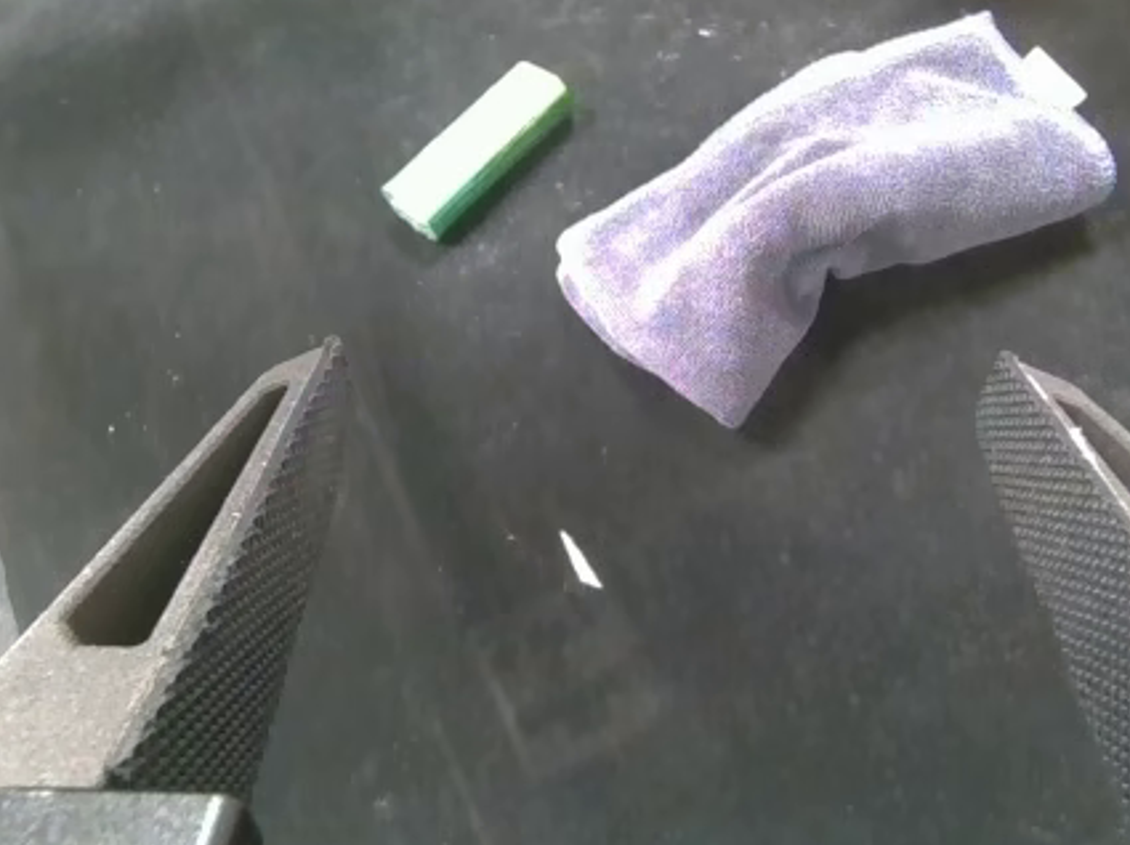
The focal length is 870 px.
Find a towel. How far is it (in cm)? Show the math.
Location: (900, 160)
Edges: (612, 345), (1032, 85)
Apparent span = sqrt((1032 - 612)^2 + (345 - 85)^2) = 494 px
Real span ≈ 16.3 cm
Distance from the camera = focal length * real span / apparent span = 870 * 16.3 / 494 = 28.7 cm
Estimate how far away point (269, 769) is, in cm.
26.7
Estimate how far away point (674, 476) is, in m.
0.279
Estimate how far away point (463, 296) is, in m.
0.331
